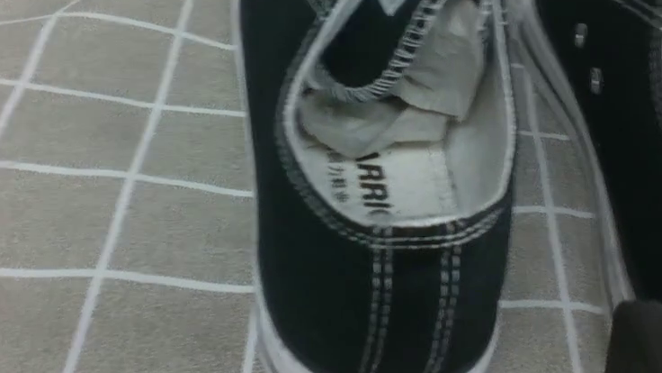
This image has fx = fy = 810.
### Say whether the black canvas white-laced sneakers at x=378, y=126 is located less than 7 in from the camera that shot this. (Y/N)
N

### What's the z-distance of the point at x=314, y=359 from the camera, in inches?
~8.3 in

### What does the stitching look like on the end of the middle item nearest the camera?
Pale double rows of stitching run in two lines down the dark fabric.

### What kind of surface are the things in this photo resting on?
They are resting on a greyish-beige surface crossed by white grid lines.

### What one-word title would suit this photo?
Sneakers

### Along the viewing direction, how far away is the point at x=419, y=103, in inches?
~10.1 in

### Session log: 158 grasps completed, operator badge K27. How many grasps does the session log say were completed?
158 grasps

